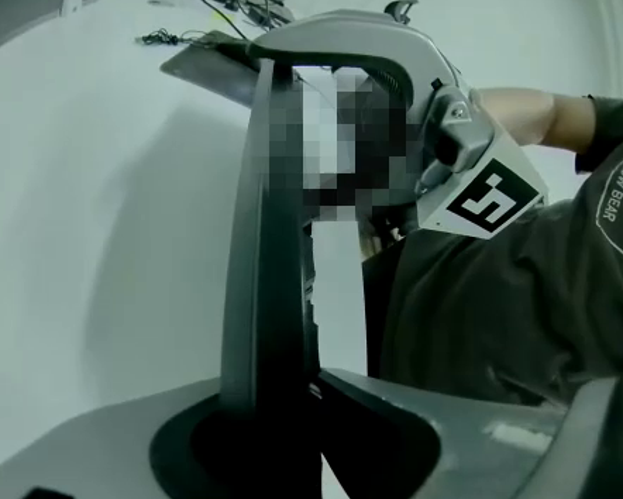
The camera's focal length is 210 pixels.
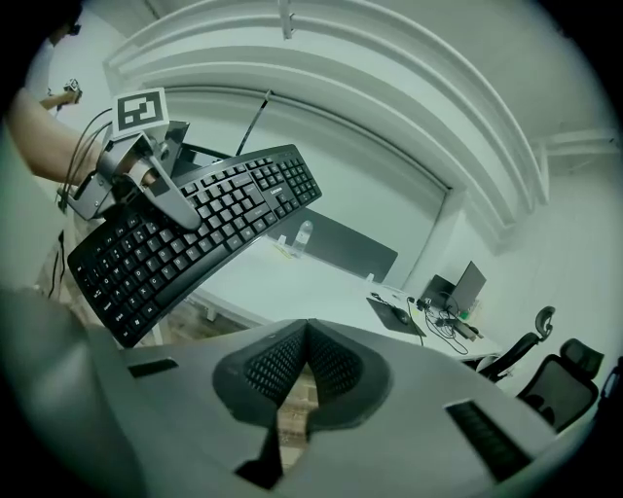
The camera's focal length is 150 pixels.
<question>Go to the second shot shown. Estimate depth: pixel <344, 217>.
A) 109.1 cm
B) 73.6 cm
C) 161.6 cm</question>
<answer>A</answer>
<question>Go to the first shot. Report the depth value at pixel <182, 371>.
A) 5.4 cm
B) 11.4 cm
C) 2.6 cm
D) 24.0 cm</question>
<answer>B</answer>
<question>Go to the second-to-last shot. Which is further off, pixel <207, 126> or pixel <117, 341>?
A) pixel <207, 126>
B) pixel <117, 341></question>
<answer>A</answer>
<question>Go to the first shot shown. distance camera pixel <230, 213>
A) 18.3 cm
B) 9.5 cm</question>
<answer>A</answer>
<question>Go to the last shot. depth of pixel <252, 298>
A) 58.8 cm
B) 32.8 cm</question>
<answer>B</answer>
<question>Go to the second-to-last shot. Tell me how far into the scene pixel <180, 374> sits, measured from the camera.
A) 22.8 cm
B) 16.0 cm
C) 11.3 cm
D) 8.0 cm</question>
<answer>C</answer>
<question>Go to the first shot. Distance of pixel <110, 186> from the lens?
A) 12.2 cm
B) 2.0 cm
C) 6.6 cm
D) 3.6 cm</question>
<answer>A</answer>
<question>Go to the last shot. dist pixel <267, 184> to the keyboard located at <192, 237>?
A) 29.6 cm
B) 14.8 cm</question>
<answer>B</answer>
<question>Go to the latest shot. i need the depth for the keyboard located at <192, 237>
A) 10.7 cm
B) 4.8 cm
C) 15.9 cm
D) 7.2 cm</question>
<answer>C</answer>
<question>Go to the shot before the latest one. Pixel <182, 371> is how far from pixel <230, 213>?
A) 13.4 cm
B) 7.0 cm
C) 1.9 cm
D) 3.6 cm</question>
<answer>A</answer>
